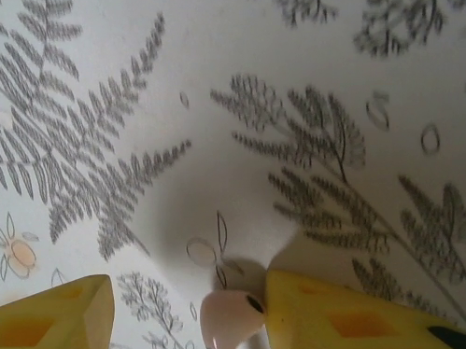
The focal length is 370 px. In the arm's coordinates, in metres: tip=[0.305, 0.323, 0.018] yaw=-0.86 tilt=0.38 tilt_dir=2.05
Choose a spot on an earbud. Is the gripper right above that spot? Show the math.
Earbud: at (232, 314)
Spot straight below the gripper: (198, 274)
Error right in the image ≈ 0.012 m
Error up in the image ≈ -0.003 m
Image right, in the arm's axes = (cos(yaw), sin(yaw)) = (cos(-0.86), sin(-0.86)) = (0.652, -0.758)
Image up, in the arm's axes = (-sin(yaw), cos(yaw)) = (0.758, 0.652)
Move = error right × image right + error up × image up = 0.012 × (0.652, -0.758) + (-0.003) × (0.758, 0.652) = (0.006, -0.011) m
Target = tip + move = (0.305, 0.323) + (0.006, -0.011) = (0.311, 0.312) m
Length of the move = √(0.006² + (-0.011)²) = 0.013 m
Lined up (within 0.02 m)? 0.013 < 0.02, so yes
